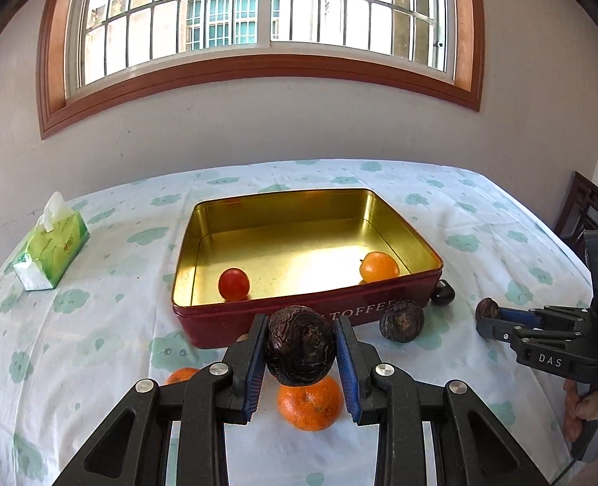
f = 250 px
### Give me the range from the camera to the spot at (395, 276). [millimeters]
About 231 millimeters.

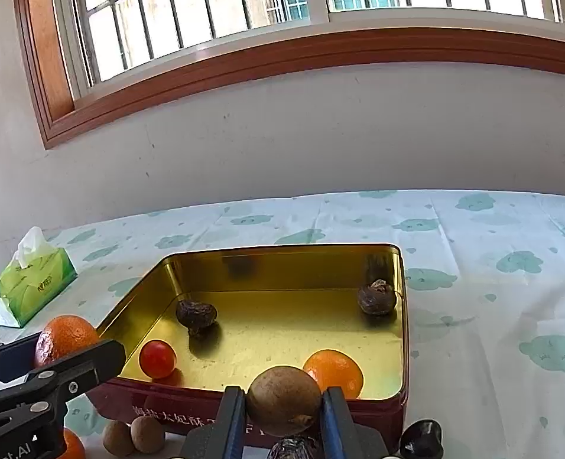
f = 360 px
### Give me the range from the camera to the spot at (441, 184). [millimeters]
About 664 millimeters.

